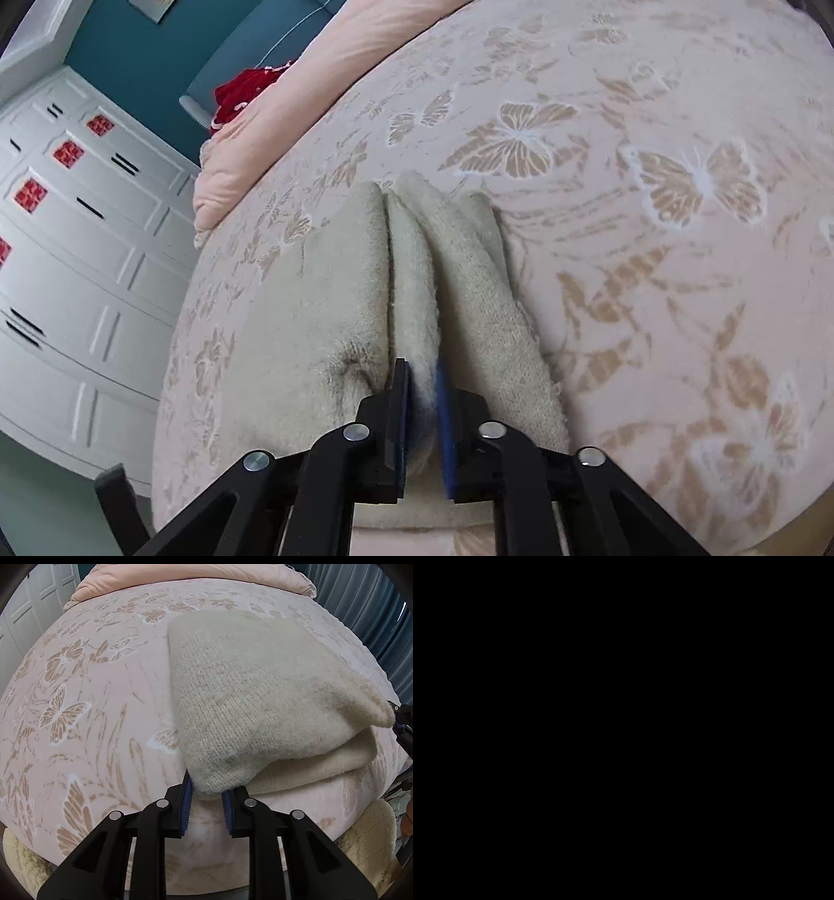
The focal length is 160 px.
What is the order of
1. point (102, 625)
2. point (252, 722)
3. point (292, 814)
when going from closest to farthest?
point (292, 814)
point (252, 722)
point (102, 625)

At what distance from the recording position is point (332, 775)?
0.129m

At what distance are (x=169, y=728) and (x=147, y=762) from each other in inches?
1.56

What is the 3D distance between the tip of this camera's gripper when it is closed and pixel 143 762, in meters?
0.058

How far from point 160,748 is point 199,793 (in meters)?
0.066

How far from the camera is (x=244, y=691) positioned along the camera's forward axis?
0.338ft

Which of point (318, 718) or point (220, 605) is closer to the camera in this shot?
point (318, 718)

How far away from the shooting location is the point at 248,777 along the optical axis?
0.313 ft

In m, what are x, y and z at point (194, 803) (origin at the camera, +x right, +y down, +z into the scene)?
(-0.010, 0.061, 0.126)

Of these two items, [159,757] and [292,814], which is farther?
[159,757]

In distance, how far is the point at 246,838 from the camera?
0.116 meters

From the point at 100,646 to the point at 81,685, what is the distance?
0.346ft

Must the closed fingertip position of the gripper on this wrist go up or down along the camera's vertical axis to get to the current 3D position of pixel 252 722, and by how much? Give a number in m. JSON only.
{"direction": "up", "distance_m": 0.040}

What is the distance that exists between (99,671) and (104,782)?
6.73 inches

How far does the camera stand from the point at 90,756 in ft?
0.440

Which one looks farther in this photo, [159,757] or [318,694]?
[159,757]

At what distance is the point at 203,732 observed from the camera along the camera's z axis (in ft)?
0.320

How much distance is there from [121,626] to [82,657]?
113 mm

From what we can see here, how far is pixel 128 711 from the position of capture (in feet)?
0.532

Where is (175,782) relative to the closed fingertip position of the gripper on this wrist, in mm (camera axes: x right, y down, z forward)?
(-27, 9, 1)

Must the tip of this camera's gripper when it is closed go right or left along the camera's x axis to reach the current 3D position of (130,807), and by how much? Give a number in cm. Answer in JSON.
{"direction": "left", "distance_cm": 6.7}

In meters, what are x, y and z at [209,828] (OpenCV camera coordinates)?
(0.003, 0.082, 0.118)

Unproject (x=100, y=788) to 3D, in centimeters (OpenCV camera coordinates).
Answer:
(-10.0, 5.3, 12.1)

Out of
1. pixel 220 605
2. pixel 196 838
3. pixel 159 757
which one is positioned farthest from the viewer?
pixel 220 605

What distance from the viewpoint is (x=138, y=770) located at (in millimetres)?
134

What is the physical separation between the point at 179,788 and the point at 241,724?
2.09 inches

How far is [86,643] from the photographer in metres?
0.235
